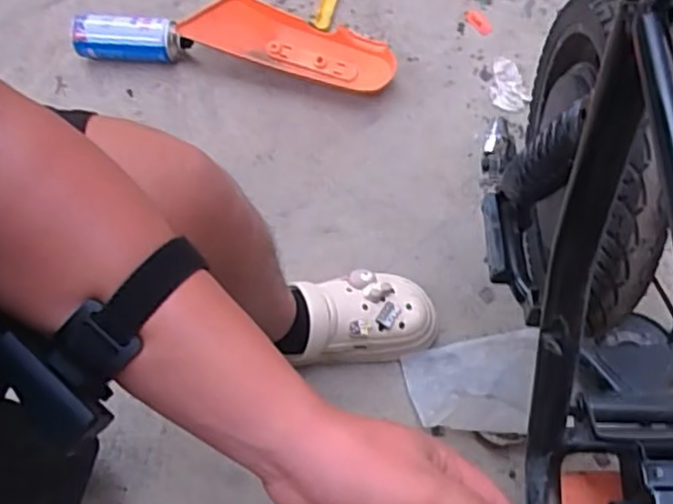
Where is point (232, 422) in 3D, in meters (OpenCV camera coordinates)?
(-0.052, 0.087, 0.347)

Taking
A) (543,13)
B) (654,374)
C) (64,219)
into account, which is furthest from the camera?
(543,13)

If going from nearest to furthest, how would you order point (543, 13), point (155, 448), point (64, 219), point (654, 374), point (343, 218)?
point (64, 219) → point (654, 374) → point (155, 448) → point (343, 218) → point (543, 13)

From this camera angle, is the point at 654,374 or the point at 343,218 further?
the point at 343,218

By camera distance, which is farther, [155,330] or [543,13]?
[543,13]

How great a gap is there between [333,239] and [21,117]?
691 mm

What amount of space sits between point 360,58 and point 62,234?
859 millimetres

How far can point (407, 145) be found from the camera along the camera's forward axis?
42.61 inches

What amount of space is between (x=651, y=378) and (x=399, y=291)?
373 mm

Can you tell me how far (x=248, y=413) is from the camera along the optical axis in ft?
1.129

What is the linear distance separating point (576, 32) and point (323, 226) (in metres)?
0.442

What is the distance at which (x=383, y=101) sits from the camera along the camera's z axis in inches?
43.91

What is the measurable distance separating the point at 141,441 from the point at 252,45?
63.9 centimetres

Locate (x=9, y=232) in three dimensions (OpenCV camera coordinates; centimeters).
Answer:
(-15.6, -0.9, 33.9)

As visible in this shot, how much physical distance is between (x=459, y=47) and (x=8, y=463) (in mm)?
900

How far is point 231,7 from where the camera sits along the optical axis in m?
1.131

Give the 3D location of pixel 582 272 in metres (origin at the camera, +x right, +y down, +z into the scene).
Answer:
(0.179, 0.015, 0.483)

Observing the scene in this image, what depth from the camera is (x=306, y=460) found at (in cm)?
34.3

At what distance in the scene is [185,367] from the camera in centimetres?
34.6

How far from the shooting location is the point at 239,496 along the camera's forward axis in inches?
34.45

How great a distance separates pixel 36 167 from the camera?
13.39 inches

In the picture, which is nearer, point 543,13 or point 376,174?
point 376,174

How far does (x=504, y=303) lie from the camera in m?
0.954
